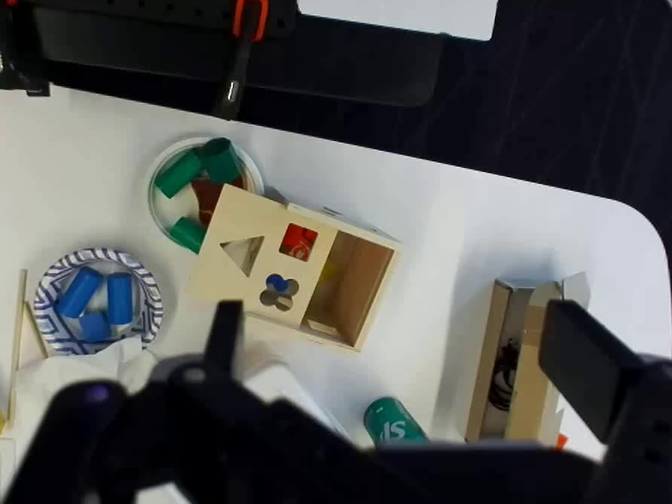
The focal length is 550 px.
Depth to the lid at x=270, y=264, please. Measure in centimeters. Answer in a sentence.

Looking through the camera, the lid at x=270, y=264 is about 64.1 centimeters away.

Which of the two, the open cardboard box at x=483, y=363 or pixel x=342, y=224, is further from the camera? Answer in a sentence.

Comparing the open cardboard box at x=483, y=363 with pixel x=342, y=224, the object at greater depth is the open cardboard box at x=483, y=363.

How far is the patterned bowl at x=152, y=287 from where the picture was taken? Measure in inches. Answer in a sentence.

In this image, the depth of the patterned bowl at x=152, y=287 is roughly 26.2 inches.

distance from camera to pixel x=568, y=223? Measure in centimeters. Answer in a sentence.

In camera coordinates, pixel x=568, y=223 has a depth of 83.4 centimeters.

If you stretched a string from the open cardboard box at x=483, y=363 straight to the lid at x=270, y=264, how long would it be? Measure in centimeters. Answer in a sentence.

The open cardboard box at x=483, y=363 and the lid at x=270, y=264 sit about 39.4 centimeters from each other.

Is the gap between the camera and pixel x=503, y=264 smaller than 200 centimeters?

yes

